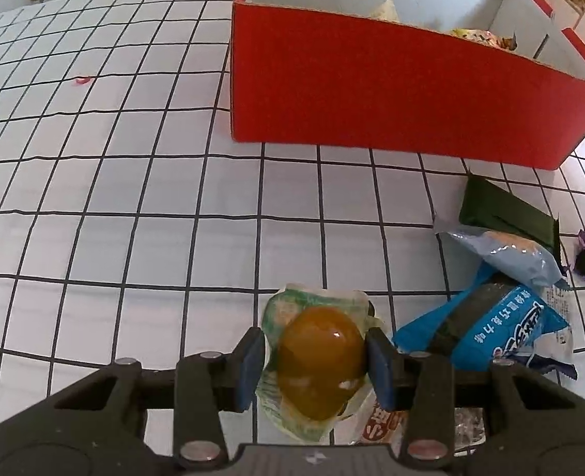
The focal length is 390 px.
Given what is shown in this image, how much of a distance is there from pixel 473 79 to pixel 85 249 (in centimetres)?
25.7

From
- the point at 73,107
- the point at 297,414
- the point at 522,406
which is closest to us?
the point at 522,406

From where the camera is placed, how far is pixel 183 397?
78 mm

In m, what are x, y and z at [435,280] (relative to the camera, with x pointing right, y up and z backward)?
(0.087, -0.026, -0.225)

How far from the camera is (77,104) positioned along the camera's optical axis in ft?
0.891

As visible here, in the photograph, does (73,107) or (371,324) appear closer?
(371,324)

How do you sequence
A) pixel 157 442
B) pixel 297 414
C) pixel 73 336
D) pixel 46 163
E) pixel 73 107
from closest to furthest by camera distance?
1. pixel 297 414
2. pixel 157 442
3. pixel 73 336
4. pixel 46 163
5. pixel 73 107

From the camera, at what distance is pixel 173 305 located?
0.202 m

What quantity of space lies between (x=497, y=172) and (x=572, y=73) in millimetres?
119

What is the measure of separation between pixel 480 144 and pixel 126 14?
0.377m

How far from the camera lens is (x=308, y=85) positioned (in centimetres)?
21.5

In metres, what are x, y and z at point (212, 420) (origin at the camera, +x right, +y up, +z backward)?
(-0.016, -0.036, -0.070)

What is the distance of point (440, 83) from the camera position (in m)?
0.208

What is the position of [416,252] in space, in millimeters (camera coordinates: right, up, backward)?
(77, -9, -233)

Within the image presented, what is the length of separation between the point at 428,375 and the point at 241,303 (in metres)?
0.135

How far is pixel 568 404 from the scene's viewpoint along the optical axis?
0.063 metres

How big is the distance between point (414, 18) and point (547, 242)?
0.286m

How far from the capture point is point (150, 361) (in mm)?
185

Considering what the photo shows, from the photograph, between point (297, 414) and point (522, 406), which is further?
point (297, 414)

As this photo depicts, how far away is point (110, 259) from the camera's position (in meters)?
0.211

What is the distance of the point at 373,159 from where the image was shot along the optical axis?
0.267m
